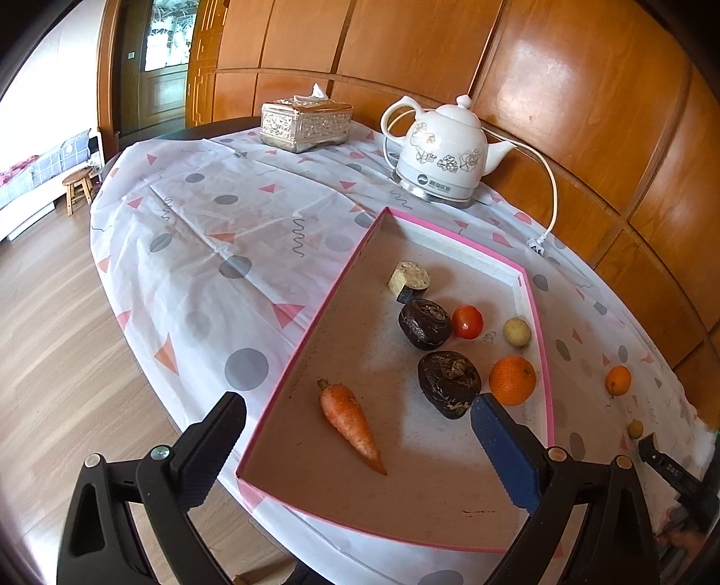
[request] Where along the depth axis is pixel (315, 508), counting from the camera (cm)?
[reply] 12.1 cm
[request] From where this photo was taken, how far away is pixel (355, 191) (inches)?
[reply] 14.7 in
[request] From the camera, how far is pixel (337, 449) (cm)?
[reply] 14.7 cm
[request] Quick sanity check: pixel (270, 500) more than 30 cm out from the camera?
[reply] No
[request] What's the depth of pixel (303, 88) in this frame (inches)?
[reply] 23.4 in
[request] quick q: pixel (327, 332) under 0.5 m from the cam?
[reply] Yes
